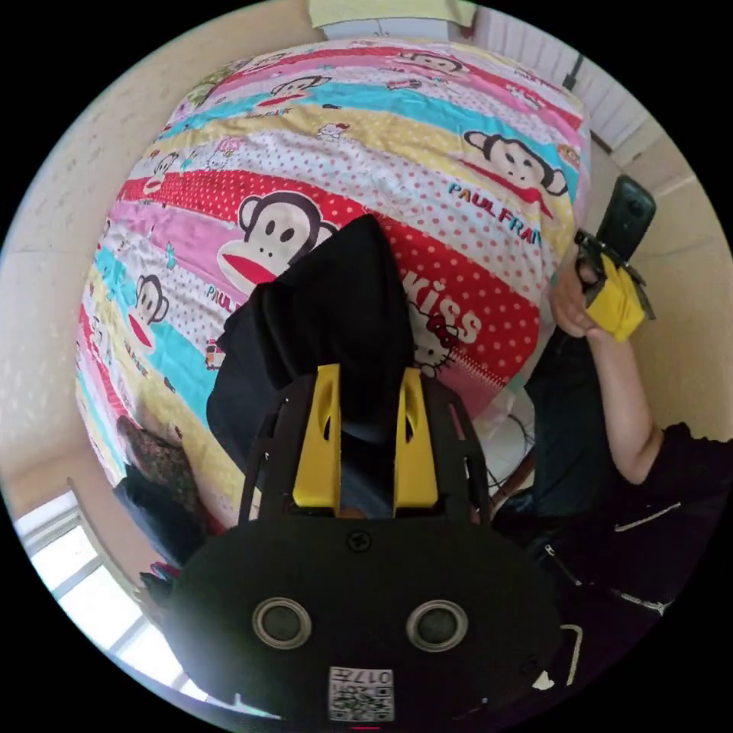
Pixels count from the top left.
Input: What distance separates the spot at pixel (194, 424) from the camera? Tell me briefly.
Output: Estimated at 0.351 metres.
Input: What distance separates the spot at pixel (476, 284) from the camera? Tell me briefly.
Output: Estimated at 0.241 metres.
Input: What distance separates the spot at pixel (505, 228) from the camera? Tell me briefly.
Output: Estimated at 0.225 metres.
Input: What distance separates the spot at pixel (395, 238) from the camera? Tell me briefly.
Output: Estimated at 0.254 metres.
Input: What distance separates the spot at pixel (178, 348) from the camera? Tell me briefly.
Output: Estimated at 0.339 metres.
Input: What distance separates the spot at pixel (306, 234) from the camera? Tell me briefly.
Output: Estimated at 0.276 metres.
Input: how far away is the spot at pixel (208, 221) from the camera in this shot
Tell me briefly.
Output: It's about 0.296 metres away.
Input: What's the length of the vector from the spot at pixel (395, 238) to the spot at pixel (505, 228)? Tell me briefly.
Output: Best guess: 0.160 metres.
